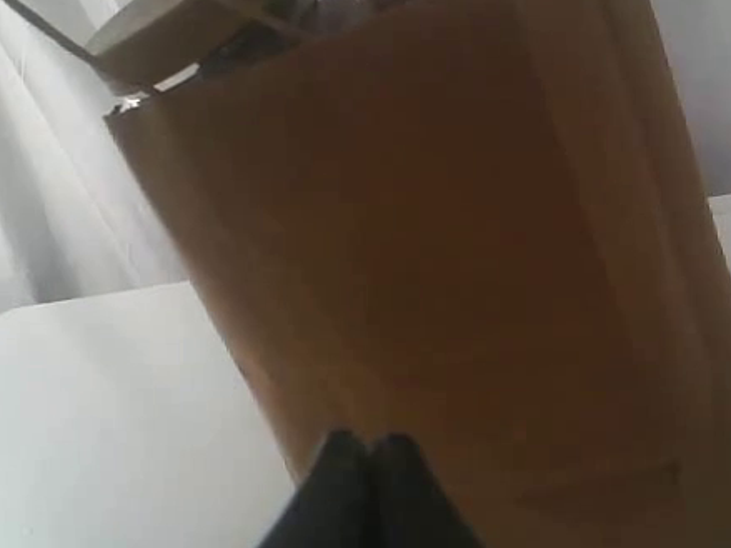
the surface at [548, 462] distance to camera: 34 centimeters
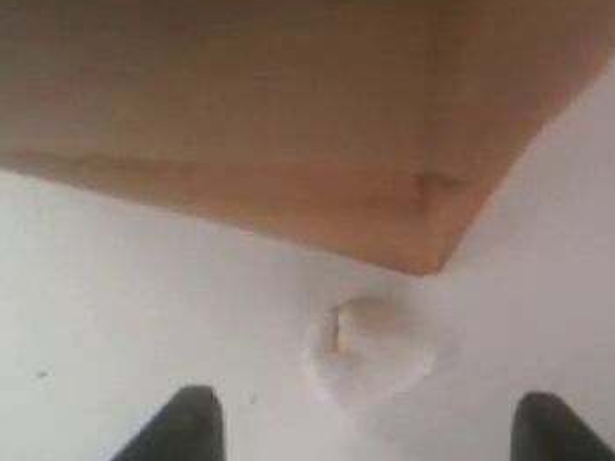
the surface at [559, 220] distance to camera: 16 centimeters
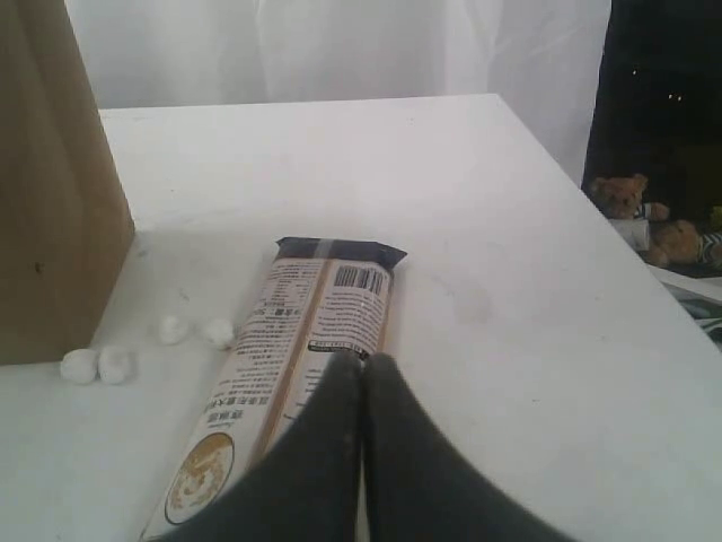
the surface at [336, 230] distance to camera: 47 centimeters
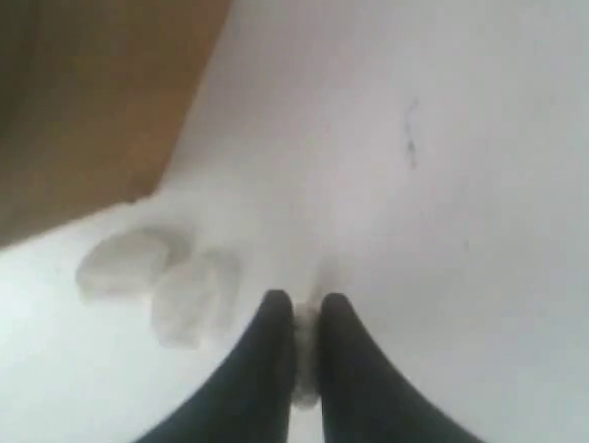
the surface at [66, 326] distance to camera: 15 centimeters
